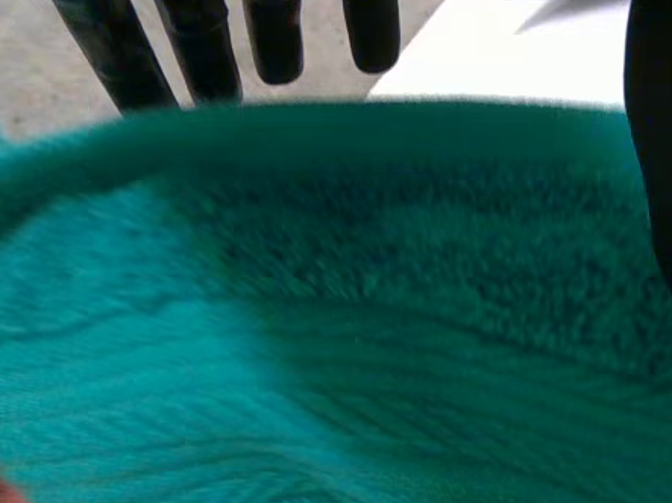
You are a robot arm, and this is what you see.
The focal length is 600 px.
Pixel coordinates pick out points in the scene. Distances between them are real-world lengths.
How far do you reckon the spot at x=84, y=115 is from the spot at x=416, y=17?
Answer:
Taking depth into account, the spot at x=84, y=115 and the spot at x=416, y=17 are 36 centimeters apart.
Can you measure the spot at x=510, y=44 to the spot at x=331, y=41?
Answer:
From the spot at x=510, y=44 to the spot at x=331, y=41 it is 27 centimeters.
What's the depth to the spot at x=510, y=44?
Answer:
From the lens, the spot at x=510, y=44 is about 39 centimeters away.
